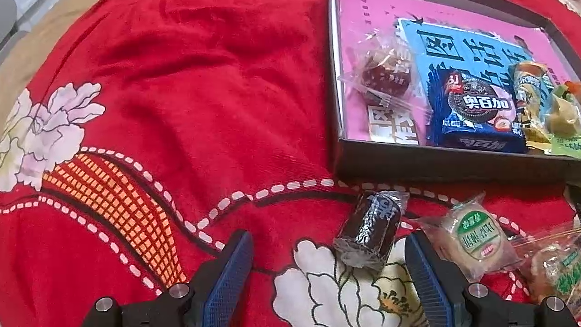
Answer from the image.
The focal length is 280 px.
Discarding the one that sits lower in the picture, which of the dark foil roll or the blue biscuit pack is kept?

The blue biscuit pack.

Starting at the round green-labelled pastry in the picture, which horizontal direction leads toward the red candy at 385,75, left or right?

Left.

If the wrist camera were rolled a full turn about its viewing axis before the shot, which side of the round green-labelled pastry would the dark foil roll appear on, left or right?

Left.

If a sideways scanning beam hits the dark foil roll after the blue biscuit pack, is it travelling toward the right or left?

Left.

